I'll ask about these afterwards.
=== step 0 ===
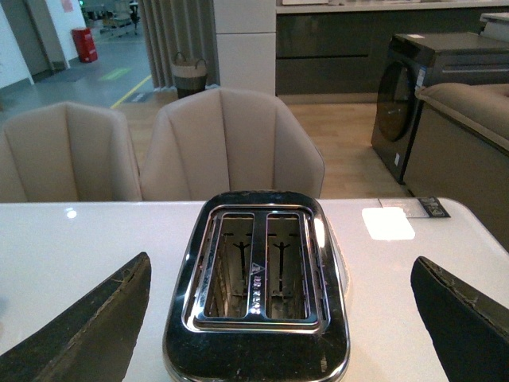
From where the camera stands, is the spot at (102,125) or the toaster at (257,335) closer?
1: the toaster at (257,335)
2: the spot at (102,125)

1

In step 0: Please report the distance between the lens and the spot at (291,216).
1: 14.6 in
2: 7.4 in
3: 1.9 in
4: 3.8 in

1

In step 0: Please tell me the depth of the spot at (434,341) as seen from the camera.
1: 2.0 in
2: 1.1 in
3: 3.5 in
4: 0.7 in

3

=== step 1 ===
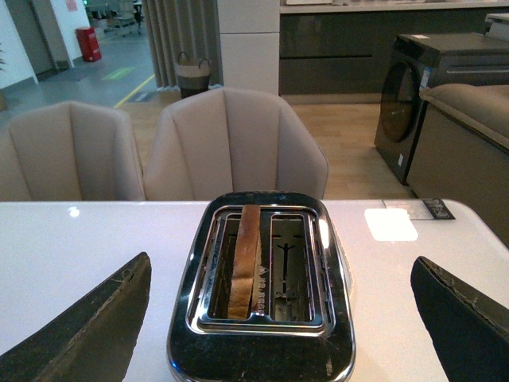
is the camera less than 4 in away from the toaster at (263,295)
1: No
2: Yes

1

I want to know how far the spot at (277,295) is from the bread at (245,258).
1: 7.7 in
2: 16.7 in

1

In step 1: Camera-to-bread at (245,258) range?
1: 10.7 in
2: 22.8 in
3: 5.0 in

1

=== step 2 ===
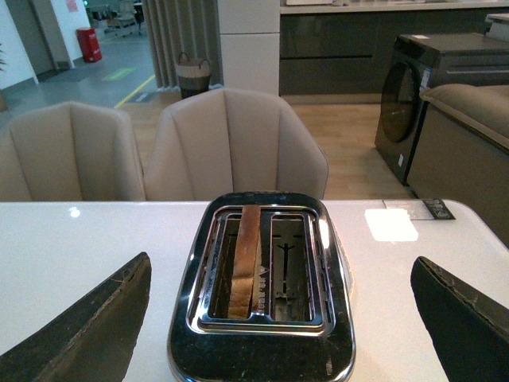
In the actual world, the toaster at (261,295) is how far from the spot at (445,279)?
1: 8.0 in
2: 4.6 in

1

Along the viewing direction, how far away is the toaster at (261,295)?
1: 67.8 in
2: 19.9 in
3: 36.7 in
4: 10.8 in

4

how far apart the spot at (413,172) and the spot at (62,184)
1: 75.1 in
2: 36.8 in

1

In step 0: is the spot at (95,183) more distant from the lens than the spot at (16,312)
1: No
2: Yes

2

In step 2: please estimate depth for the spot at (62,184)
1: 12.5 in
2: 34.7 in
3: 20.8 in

2

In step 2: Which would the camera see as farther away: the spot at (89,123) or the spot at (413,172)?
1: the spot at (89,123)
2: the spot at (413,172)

2

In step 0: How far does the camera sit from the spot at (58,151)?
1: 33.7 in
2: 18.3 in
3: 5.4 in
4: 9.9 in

1

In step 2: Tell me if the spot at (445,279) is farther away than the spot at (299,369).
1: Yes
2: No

2

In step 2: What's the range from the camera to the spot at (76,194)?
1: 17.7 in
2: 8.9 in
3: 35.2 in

3

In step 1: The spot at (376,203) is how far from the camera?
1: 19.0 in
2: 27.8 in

2

